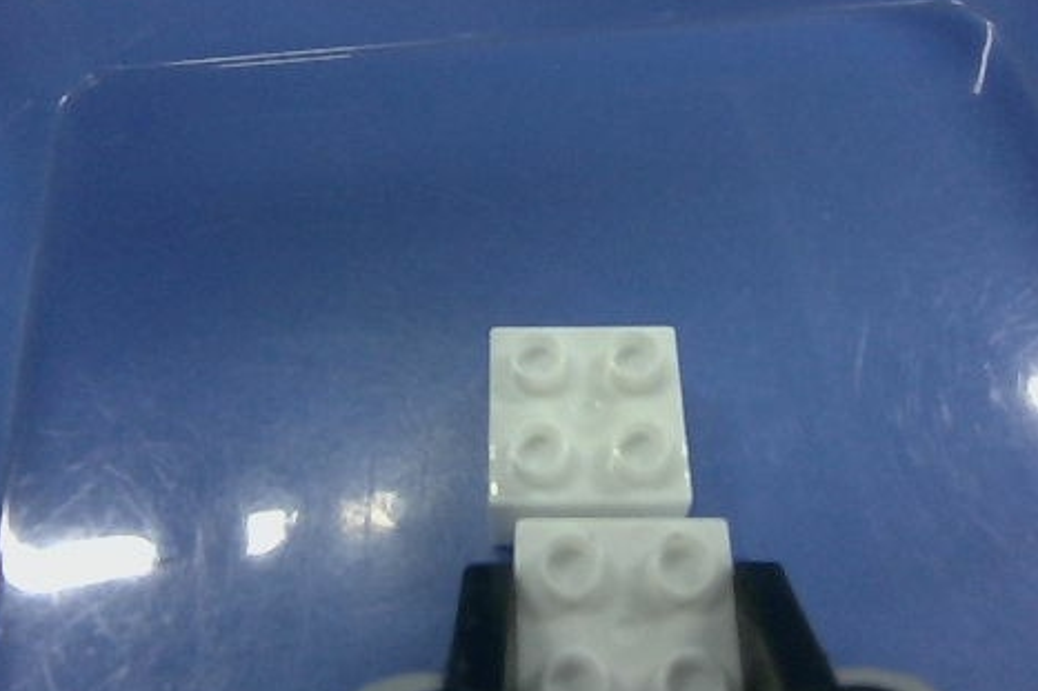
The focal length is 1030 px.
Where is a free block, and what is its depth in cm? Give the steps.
Position in the image: (587, 418)
Opposite edges: (490, 422), (683, 422)
Size in the image = 683 - 490 = 193 px
Real size ≈ 3.1 cm
Depth = focal length · real size / size in the image = 1030 · 3.1 / 193 = 16.5 cm
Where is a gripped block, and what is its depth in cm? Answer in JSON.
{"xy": [625, 643], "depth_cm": 14.2}
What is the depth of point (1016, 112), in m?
0.23
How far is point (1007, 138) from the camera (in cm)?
22.8
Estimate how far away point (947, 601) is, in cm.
17.1
